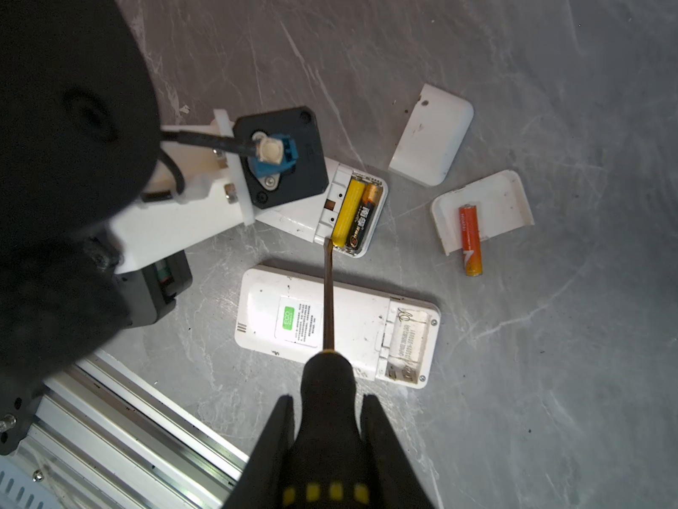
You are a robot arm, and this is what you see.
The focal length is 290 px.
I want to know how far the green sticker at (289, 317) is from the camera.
about 7.7 inches
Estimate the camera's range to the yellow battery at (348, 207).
about 7.5 inches
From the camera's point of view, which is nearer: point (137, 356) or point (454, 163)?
point (454, 163)
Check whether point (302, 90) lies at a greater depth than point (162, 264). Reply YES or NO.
YES
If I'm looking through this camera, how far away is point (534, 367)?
about 7.9 inches
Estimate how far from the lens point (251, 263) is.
about 8.4 inches
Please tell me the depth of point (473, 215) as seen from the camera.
about 7.3 inches
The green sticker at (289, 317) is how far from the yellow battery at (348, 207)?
about 3.2 inches
